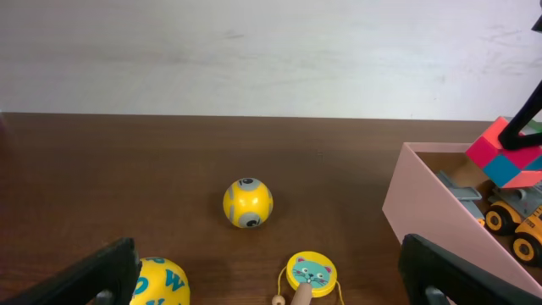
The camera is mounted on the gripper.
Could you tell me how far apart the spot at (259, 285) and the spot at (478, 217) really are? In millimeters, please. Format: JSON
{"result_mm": 235}
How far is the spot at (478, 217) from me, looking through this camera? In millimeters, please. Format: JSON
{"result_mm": 282}
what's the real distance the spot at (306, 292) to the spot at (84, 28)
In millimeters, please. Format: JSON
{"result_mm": 601}
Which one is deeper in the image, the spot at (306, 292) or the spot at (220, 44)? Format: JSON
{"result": "spot at (220, 44)"}
